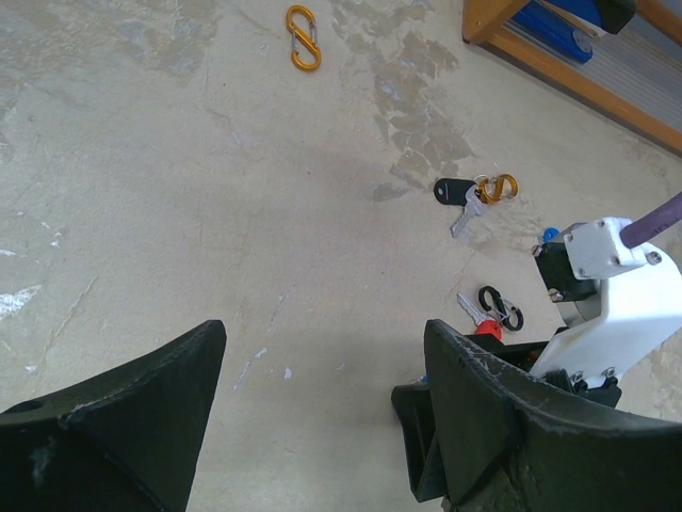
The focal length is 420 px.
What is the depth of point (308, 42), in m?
0.31
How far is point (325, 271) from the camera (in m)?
0.29
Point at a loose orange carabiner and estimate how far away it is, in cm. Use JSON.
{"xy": [304, 36], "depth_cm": 30.5}
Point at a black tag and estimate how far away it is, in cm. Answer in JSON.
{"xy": [453, 192], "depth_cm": 34.6}
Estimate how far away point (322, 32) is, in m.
0.32
